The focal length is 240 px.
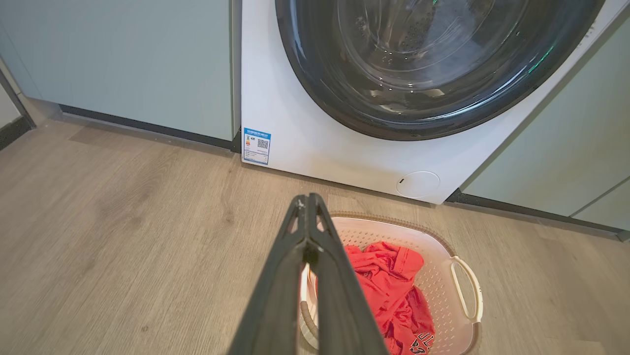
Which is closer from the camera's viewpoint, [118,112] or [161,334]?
[161,334]

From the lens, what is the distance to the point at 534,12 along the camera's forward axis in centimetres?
35.5

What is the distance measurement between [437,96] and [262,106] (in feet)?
1.177

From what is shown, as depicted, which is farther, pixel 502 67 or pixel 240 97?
pixel 240 97

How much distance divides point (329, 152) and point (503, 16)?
0.415 meters

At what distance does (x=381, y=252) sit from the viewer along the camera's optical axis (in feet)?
1.660

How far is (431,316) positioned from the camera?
46.0 centimetres

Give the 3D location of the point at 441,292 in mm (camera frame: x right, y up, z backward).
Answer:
(244, -235, -454)

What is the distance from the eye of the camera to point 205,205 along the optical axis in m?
0.589

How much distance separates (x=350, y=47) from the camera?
442 mm

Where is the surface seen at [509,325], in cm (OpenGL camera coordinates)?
(46.1, -36.6, -54.2)

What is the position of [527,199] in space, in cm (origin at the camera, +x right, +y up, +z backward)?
(63.7, -8.9, -70.0)

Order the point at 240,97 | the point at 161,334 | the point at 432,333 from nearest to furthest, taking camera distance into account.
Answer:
the point at 161,334 → the point at 432,333 → the point at 240,97

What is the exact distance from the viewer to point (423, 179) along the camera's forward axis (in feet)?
2.136

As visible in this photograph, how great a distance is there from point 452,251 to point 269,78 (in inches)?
19.40

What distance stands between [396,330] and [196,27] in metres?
0.659

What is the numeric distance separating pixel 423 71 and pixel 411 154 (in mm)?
202

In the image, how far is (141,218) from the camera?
0.533m

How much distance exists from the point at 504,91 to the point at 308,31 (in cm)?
36.4

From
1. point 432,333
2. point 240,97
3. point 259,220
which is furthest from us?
point 259,220

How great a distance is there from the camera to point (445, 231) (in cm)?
69.4

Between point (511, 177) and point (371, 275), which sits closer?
point (371, 275)

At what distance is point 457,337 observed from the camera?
0.383 m
